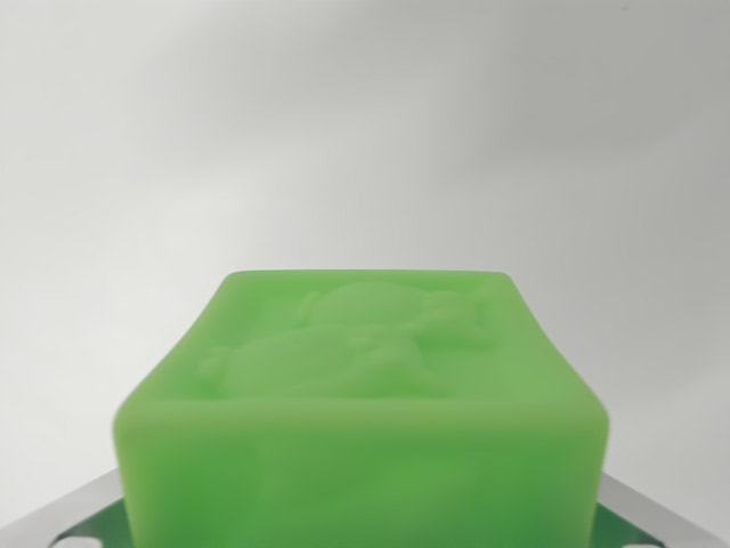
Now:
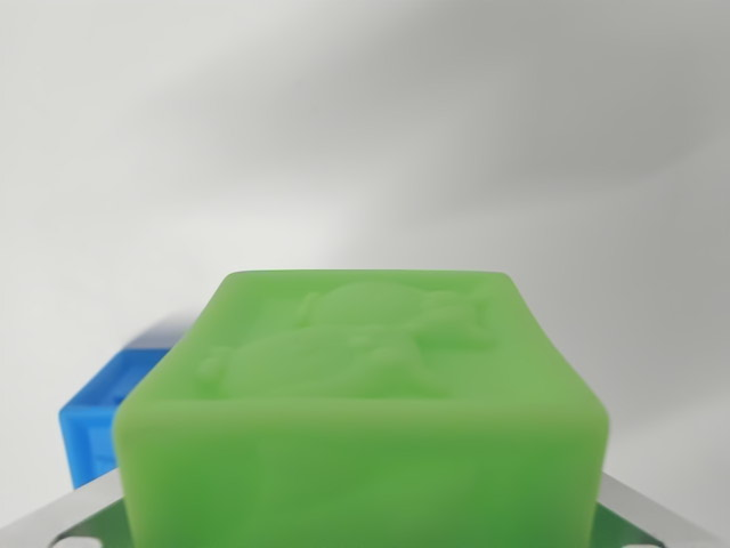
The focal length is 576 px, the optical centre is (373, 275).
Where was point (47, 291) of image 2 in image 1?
out of view
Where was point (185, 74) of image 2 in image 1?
out of view
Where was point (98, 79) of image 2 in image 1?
out of view
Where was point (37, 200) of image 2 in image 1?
out of view
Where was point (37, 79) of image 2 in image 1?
out of view
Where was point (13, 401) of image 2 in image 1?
out of view
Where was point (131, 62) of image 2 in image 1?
out of view
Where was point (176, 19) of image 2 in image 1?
out of view
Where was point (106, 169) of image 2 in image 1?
out of view
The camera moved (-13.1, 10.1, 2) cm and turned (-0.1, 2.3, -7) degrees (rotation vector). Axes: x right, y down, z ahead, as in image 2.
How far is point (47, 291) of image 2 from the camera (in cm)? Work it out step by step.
Match in image 1: out of view, so can't triangulate
Depth: about 24.3 cm
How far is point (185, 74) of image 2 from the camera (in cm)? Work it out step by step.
Match in image 1: out of view, so can't triangulate
Depth: about 21.7 cm
